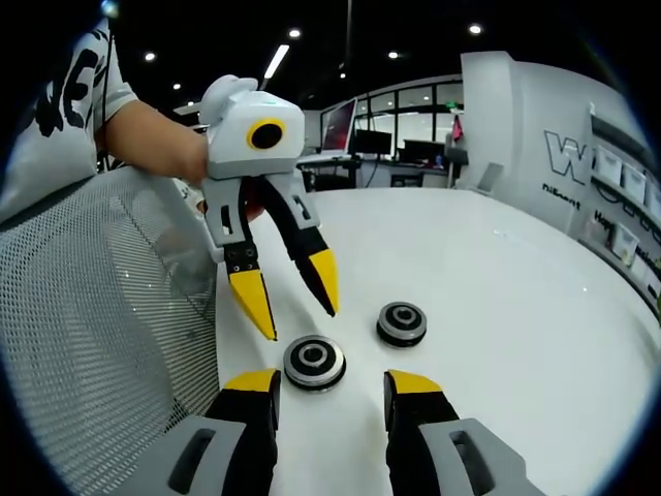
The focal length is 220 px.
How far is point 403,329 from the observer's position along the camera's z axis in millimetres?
161

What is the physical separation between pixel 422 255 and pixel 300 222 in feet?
0.682

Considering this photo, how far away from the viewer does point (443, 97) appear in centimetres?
214.4

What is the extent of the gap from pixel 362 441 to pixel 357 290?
0.154 m

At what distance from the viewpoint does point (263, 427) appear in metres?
0.059

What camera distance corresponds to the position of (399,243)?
33.7cm

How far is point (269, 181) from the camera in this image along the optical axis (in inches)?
6.47

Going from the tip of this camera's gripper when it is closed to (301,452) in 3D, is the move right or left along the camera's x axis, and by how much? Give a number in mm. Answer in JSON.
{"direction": "left", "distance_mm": 23}

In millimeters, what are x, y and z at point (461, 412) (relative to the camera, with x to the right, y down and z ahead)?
(90, 103, 107)

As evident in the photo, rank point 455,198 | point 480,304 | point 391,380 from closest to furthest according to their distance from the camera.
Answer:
point 391,380 < point 480,304 < point 455,198

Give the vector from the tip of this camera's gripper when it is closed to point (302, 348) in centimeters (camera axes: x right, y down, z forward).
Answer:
(-2.5, -0.3, 1.9)

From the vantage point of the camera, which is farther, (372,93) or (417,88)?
(372,93)

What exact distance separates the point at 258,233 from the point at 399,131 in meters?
3.688

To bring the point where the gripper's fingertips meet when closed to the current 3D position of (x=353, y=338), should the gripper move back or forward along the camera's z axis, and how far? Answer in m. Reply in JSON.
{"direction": "forward", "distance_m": 0.050}

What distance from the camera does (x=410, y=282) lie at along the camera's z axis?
24.4cm

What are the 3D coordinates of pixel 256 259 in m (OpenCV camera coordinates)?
(-0.051, -0.003, 0.140)

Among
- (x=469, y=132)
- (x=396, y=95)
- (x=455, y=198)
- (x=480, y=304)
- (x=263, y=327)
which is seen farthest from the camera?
(x=396, y=95)

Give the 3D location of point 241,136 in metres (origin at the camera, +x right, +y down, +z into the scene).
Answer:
(-0.059, -0.083, 0.116)

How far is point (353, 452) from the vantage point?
0.308 feet

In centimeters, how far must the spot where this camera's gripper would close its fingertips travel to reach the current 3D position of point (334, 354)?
1.6

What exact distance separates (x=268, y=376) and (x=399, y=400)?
0.205 ft

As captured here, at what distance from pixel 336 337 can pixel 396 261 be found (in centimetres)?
15.1

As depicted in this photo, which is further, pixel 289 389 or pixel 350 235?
pixel 350 235

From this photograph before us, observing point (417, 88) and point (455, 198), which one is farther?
point (417, 88)

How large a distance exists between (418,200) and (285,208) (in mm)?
553

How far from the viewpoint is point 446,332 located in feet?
0.575

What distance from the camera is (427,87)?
7.515 feet
